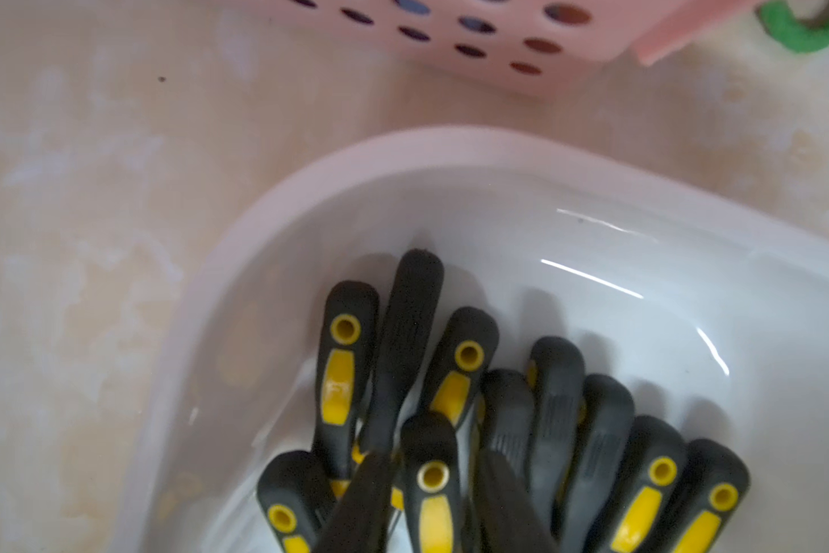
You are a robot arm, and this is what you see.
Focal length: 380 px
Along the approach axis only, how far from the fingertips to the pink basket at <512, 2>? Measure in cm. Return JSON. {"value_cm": 1.7}
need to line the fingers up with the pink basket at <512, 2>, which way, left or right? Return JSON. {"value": "right"}
